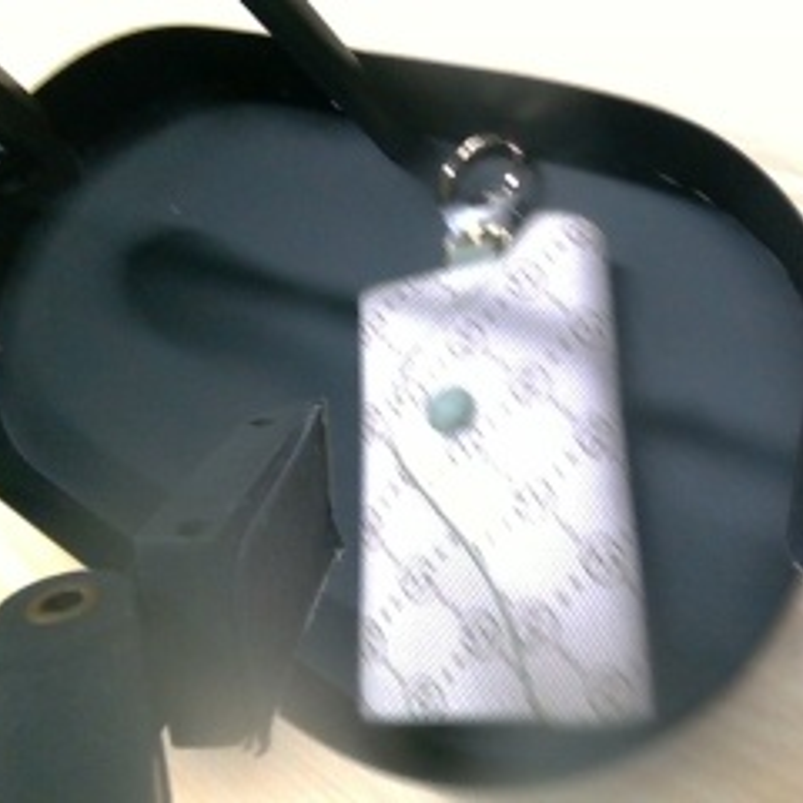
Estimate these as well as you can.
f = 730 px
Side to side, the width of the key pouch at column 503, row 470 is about 5.8 centimeters.
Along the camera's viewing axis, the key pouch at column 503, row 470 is 15.0 centimeters out.
